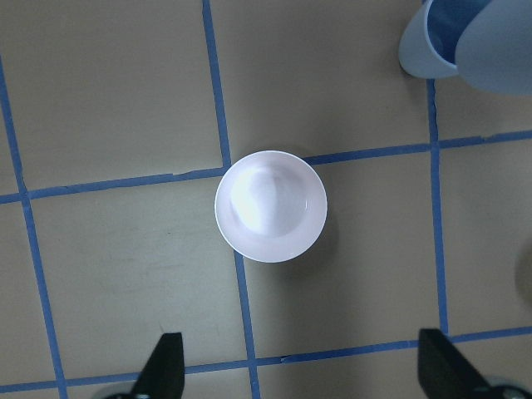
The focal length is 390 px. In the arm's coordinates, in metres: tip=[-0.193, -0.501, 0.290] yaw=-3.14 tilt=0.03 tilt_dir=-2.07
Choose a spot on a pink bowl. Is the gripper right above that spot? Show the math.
Pink bowl: pixel (271, 205)
Spot straight below the gripper: (277, 227)
Gap right in the picture ≈ -0.007 m
Gap up in the picture ≈ 0.025 m
Picture right, in the arm's axes = (cos(yaw), sin(yaw)) = (cos(-3.14), sin(-3.14)) = (-1.000, -0.002)
Picture up, in the arm's axes = (-sin(yaw), cos(yaw)) = (0.002, -1.000)
Move = gap right * picture right + gap up * picture up = -0.007 * (-1.000, -0.002) + 0.025 * (0.002, -1.000) = (0.007, -0.025) m
Goal = tip + move = (-0.193, -0.501) + (0.007, -0.025) = (-0.186, -0.526) m
Length of the move = sqrt(0.007^2 + (-0.025)^2) = 0.026 m
Lined up (within 0.02 m)? 0.026 >= 0.02, so no
